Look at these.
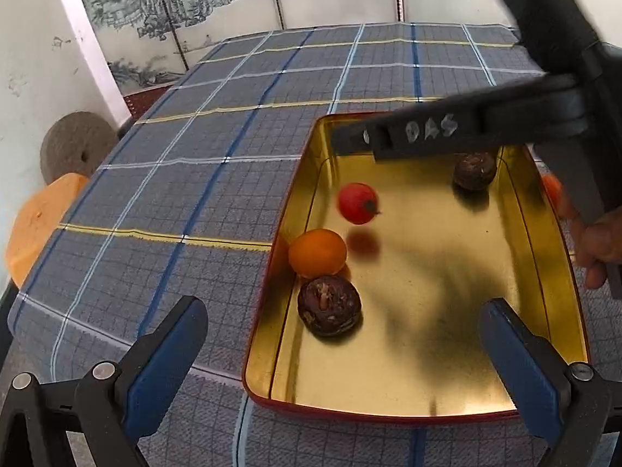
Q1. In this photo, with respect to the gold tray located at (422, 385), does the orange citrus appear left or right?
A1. Left

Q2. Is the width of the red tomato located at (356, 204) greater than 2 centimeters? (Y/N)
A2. Y

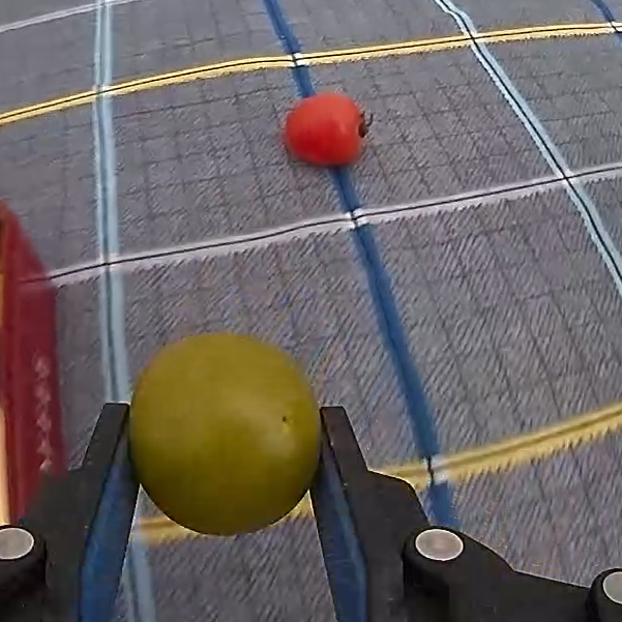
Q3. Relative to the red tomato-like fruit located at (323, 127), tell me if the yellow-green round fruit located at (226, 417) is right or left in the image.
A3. Left

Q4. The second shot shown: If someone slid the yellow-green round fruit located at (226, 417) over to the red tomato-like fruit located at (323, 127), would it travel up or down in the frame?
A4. Up

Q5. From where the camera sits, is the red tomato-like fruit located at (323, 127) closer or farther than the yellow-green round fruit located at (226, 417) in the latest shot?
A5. Farther

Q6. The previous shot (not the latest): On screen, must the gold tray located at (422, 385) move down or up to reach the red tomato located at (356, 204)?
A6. Up

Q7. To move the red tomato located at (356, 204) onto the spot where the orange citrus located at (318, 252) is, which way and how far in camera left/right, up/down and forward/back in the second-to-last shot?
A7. Left: 2.6 centimeters, down: 3.1 centimeters, back: 2.5 centimeters

